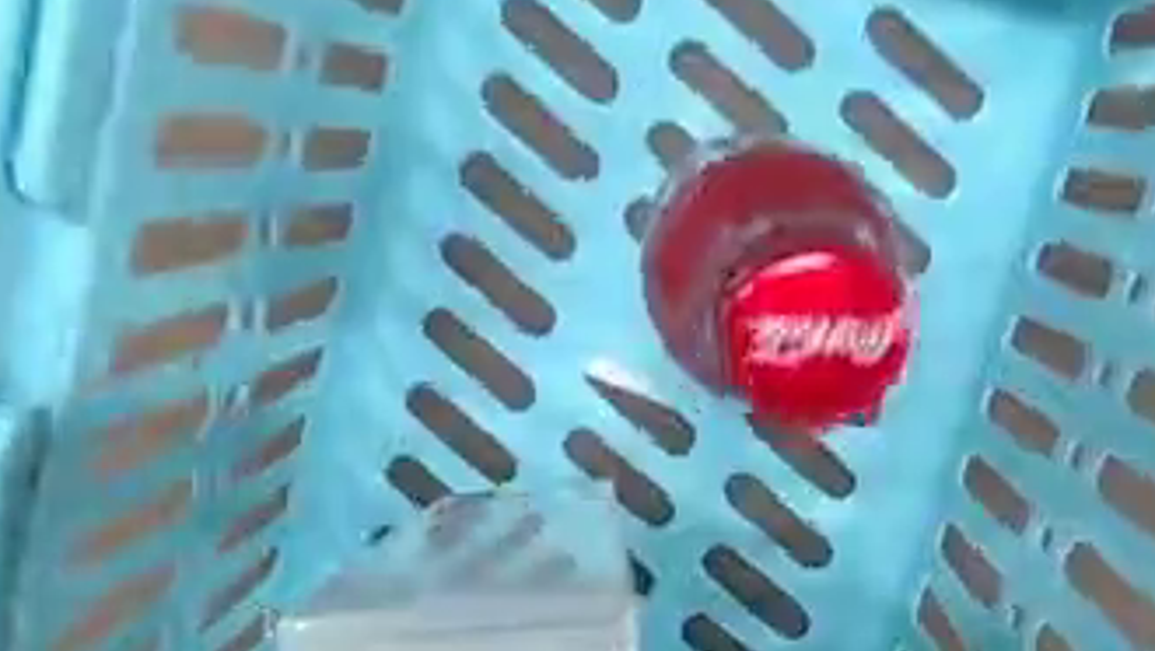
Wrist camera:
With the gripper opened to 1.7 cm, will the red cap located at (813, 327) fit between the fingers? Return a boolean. false
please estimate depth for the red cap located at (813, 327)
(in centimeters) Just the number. 19.0
